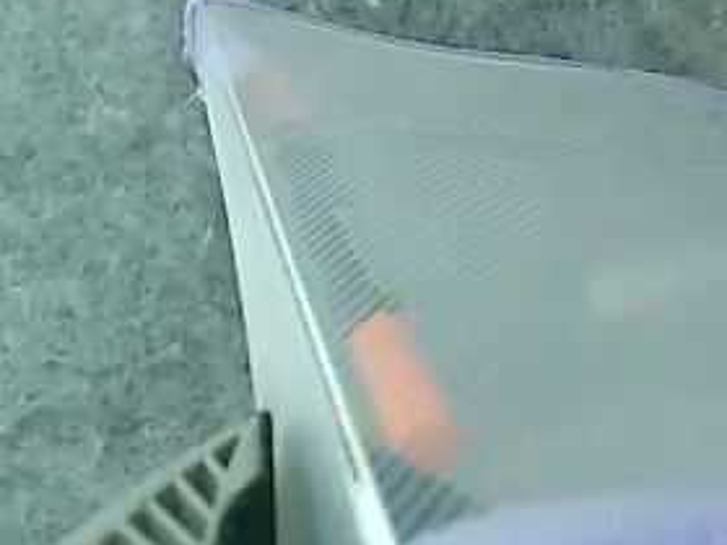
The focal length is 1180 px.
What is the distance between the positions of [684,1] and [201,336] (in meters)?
0.129

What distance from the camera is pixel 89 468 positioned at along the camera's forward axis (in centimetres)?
25.0

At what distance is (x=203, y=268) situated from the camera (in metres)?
0.248

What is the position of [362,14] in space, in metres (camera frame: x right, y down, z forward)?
(0.000, -0.054, 0.246)

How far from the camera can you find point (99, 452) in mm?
250

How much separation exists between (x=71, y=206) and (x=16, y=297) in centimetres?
2.2

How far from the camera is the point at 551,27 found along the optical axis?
25.5 centimetres

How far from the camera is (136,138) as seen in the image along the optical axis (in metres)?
0.241

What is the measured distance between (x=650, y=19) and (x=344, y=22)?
6.9cm

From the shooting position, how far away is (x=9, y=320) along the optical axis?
0.793 feet

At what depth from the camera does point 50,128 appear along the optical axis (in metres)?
0.237

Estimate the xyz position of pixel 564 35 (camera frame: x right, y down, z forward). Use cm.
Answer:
(4.4, -5.2, 25.6)

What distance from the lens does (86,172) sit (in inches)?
9.45

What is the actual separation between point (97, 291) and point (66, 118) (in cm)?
3.6

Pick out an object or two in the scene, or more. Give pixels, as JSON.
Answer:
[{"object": "purple mesh pouch", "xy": [658, 315]}]
